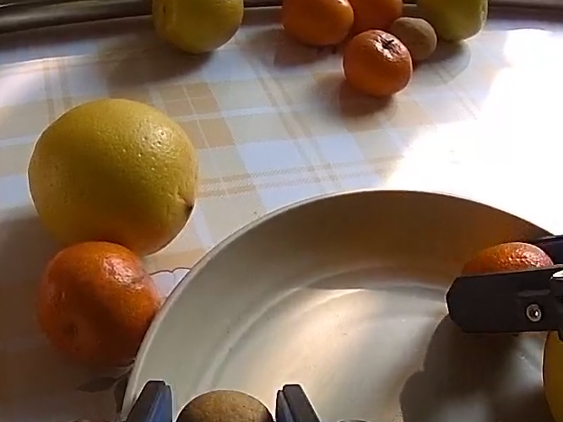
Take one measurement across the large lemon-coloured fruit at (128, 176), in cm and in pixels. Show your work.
Real span ≈ 5.7 cm
Edge pixels: (29, 163), (196, 185)
Span in pixels = √((196 − 29)² + (185 − 163)²) = 168 px
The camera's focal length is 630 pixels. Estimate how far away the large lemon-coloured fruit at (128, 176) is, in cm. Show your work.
Distance from the camera = focal length × real span / span in pixels = 630 × 5.7 / 168 = 21.4 cm
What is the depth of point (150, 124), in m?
0.208
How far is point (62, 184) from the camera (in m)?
0.199
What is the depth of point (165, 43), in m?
0.331
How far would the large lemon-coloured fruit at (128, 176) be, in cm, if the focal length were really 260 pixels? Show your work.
Distance from the camera = focal length × real span / span in pixels = 260 × 5.7 / 168 = 8.8 cm
